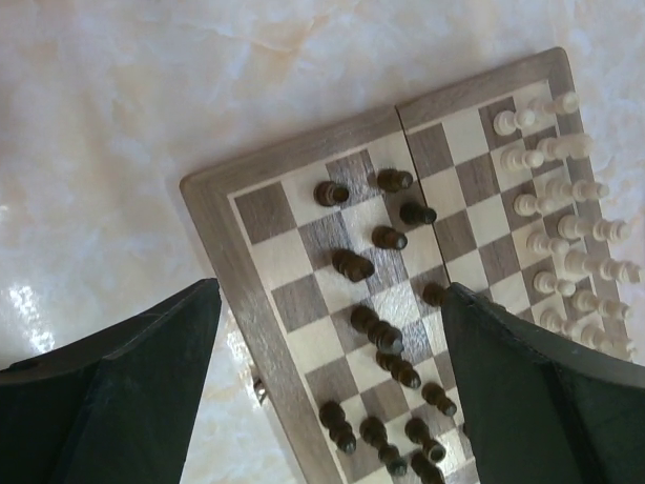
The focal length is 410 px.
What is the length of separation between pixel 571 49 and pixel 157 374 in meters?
0.38

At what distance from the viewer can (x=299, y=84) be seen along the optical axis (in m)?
0.27

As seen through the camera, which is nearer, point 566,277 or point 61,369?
point 61,369

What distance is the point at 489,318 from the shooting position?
0.10 m

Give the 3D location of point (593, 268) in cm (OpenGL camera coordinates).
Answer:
(19.7, -2.0, -29.4)

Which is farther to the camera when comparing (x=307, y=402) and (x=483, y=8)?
(x=483, y=8)

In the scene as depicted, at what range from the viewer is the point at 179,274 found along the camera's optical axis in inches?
10.48

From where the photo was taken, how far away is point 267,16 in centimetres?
26.2

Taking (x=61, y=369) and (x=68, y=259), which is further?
(x=68, y=259)

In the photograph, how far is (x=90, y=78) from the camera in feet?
0.79

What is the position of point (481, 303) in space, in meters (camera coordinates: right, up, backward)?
(0.046, -0.018, -0.117)

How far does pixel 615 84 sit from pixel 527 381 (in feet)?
1.20

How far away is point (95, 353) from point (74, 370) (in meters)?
0.01

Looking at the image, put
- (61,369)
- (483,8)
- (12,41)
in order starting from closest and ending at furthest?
(61,369), (12,41), (483,8)

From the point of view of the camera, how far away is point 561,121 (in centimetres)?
30.0

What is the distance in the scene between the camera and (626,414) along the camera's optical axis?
0.06m

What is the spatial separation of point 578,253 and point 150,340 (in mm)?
320

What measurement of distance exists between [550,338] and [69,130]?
265 mm

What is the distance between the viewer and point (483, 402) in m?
0.11

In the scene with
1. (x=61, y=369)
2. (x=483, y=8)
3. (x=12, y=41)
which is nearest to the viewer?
(x=61, y=369)

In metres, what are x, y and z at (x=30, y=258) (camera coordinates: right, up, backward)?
(-0.174, -0.010, -0.243)

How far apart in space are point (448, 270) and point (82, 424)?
0.25 metres

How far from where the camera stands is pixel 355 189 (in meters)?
0.27
